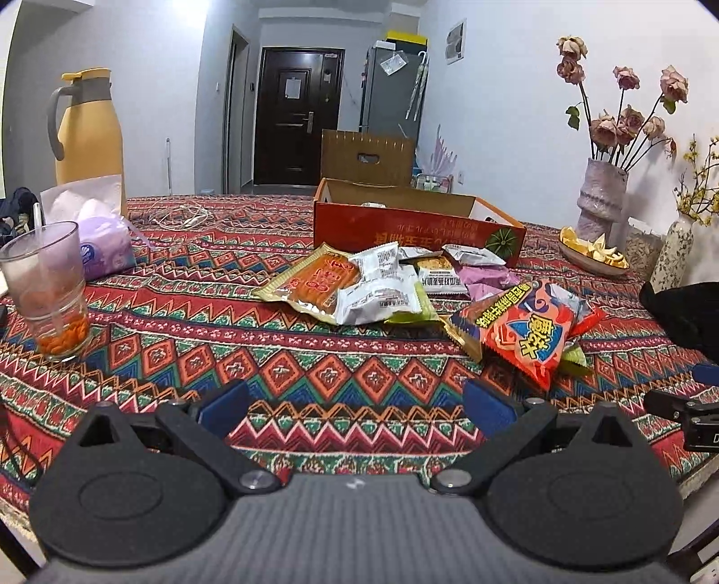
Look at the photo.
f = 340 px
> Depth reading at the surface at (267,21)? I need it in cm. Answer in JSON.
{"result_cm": 340.8}
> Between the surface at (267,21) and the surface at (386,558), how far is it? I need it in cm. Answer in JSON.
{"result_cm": 535.7}
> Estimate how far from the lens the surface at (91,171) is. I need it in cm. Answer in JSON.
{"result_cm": 39.3}
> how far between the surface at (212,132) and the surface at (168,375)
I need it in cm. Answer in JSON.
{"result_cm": 329.3}
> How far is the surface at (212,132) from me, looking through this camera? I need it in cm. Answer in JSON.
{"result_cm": 276.2}
